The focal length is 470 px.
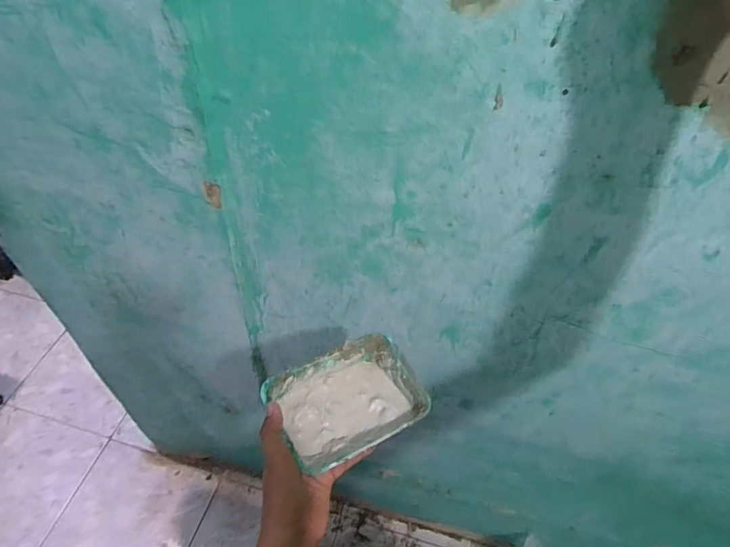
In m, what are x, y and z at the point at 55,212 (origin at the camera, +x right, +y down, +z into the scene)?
(-0.457, -0.090, 0.689)

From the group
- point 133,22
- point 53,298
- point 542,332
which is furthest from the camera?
point 53,298

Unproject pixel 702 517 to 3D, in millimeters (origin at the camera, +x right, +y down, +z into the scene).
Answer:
(693, 501, 958)

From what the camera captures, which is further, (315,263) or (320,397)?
(315,263)

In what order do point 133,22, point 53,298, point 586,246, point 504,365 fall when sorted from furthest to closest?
point 53,298
point 504,365
point 586,246
point 133,22

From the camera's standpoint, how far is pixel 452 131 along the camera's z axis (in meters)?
0.446

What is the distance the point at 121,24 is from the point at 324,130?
0.206 meters

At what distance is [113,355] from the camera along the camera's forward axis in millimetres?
1085

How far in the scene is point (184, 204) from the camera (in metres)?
0.599

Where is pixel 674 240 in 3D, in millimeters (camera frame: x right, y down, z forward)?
(314, -33, 475)

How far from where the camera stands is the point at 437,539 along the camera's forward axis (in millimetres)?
1410

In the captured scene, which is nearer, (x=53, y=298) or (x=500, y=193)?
(x=500, y=193)

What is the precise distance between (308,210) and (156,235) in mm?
250

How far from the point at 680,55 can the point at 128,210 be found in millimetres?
632

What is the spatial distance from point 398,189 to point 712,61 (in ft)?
0.932

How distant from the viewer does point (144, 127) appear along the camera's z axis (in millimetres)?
514

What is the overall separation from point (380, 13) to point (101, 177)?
1.380 ft

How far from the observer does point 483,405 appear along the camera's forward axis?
2.707 feet

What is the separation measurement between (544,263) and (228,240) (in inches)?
15.96

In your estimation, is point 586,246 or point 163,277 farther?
point 163,277

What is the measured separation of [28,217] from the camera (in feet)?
2.367

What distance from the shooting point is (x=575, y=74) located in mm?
379

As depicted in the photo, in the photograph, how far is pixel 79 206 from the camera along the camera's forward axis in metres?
0.666
